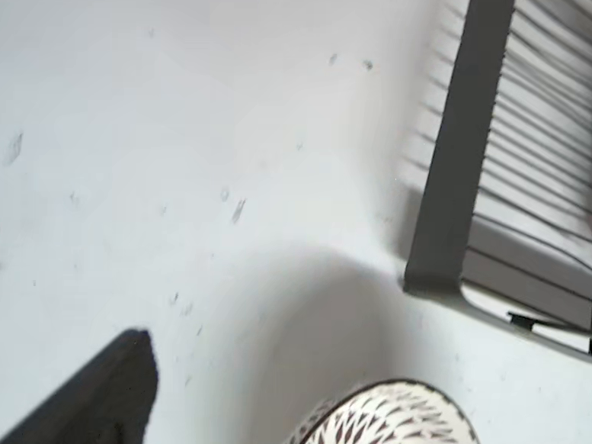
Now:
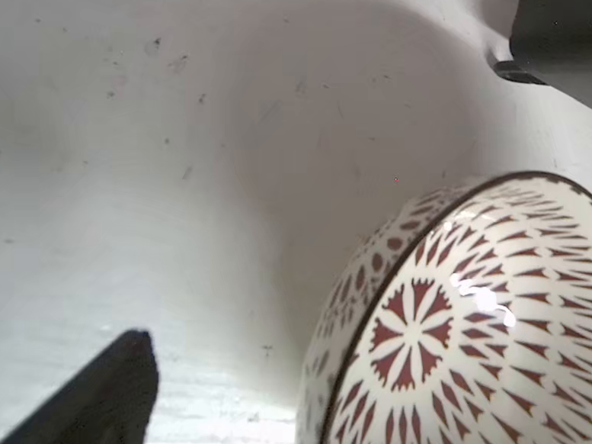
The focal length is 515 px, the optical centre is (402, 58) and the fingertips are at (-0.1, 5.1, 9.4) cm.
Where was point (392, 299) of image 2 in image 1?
out of view
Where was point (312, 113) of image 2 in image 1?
[270, 333]
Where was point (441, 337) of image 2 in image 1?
out of view
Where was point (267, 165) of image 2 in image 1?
[238, 372]
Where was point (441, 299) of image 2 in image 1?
out of view
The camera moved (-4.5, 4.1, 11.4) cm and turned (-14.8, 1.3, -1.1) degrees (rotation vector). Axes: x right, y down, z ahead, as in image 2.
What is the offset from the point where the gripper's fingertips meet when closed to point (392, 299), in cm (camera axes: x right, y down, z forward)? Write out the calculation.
Match in image 1: out of view, so can't triangulate
Depth by eye ≈ 16.8 cm
Right of the camera ≈ -0.3 cm
Down from the camera ≈ 7.4 cm
Offset = (right, down, depth) - fingertips = (-0.3, 7.4, 16.8) - (-0.1, 5.1, 9.4) = (-0.2, 2.3, 7.4) cm
Would the fingertips close on that exact spot? no
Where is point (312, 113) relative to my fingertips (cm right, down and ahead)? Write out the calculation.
Match in image 1: (270, 333)
Lens distortion: small, but non-square pixels can throw off triangulation
Depth by eye ≈ 16.5 cm
Right of the camera ≈ -2.9 cm
Down from the camera ≈ 1.6 cm
Offset = (right, down, depth) - fingertips = (-2.9, 1.6, 16.5) - (-0.1, 5.1, 9.4) = (-2.8, -3.5, 7.1) cm
Would the fingertips close on that exact spot? no
